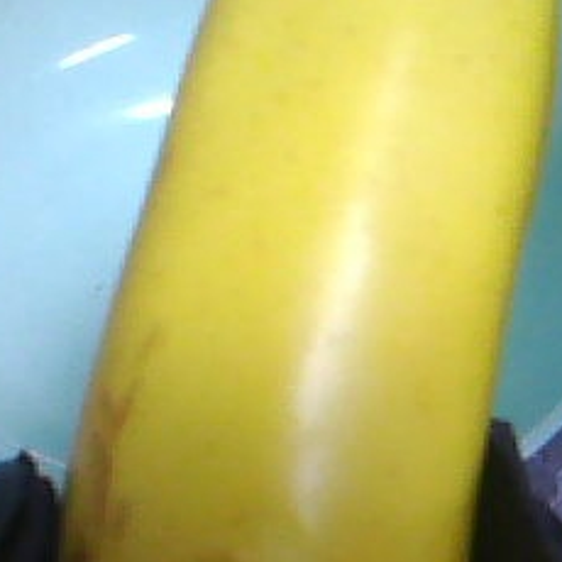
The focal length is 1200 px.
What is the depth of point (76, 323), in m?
0.311
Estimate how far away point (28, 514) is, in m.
0.112
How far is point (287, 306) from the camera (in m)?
0.102
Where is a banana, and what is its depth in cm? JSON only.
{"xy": [287, 409], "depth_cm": 10.0}
